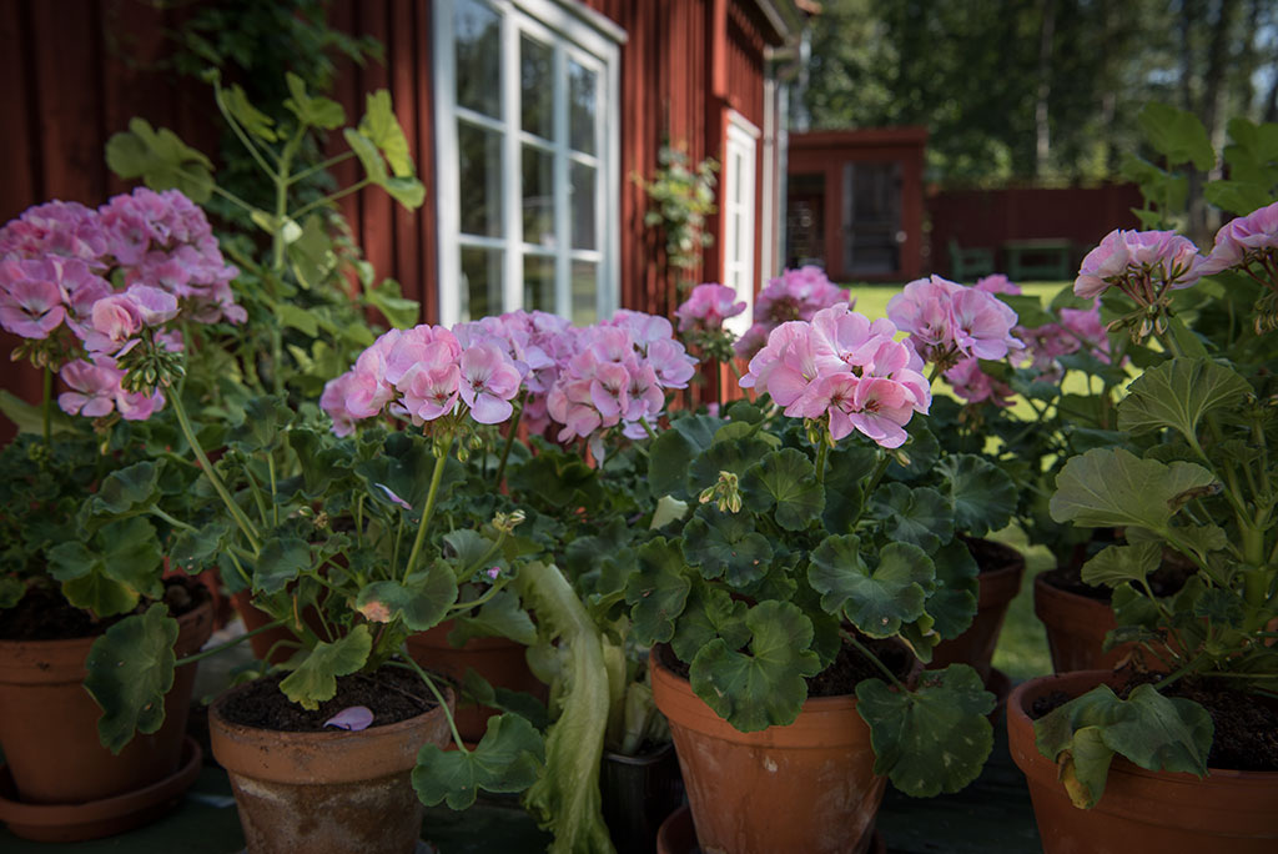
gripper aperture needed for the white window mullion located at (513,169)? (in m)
0.04 m

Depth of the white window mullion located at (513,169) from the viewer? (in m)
3.48 m

